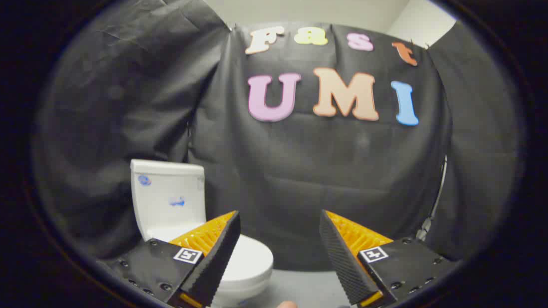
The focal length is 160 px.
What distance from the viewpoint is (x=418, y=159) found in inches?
22.87

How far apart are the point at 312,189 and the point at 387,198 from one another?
0.380 m

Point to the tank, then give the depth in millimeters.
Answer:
[168,199], 530 millimeters

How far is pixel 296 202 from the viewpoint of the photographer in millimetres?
723

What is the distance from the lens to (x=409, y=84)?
0.599 meters

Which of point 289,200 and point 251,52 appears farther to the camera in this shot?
point 251,52

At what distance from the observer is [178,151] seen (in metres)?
0.821

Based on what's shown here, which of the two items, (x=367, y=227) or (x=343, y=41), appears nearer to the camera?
(x=367, y=227)

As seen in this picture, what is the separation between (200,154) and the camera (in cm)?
88.8

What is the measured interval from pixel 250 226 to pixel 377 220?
649 mm

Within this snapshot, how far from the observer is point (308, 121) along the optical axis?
0.745 meters

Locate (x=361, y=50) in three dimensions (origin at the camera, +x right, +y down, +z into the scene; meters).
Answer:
(0.510, -0.709, 0.674)

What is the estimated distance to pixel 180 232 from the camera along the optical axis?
50.2 centimetres

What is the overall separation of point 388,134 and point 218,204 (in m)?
0.984

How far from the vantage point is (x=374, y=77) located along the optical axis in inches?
26.01

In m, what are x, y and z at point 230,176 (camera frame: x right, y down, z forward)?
(-0.235, 0.136, 0.844)

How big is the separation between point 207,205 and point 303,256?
63.5 centimetres

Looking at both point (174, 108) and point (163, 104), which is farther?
point (174, 108)
